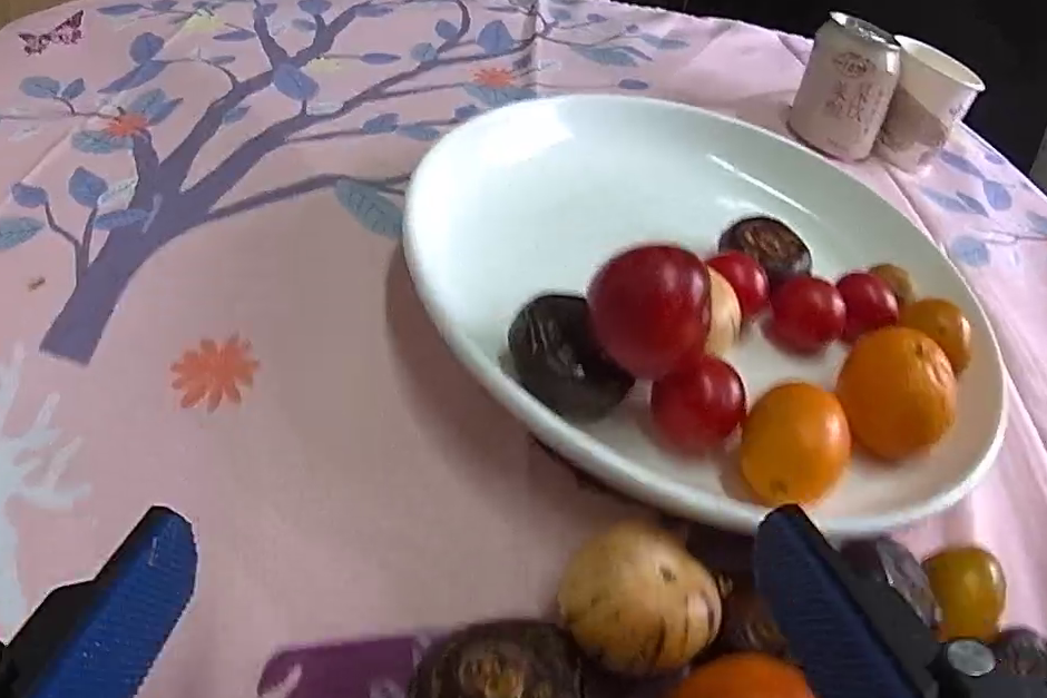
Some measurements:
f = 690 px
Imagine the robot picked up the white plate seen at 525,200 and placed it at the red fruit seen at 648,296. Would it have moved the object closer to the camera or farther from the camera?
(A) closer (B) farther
(A) closer
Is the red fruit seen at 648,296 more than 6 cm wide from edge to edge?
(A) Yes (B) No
(B) No
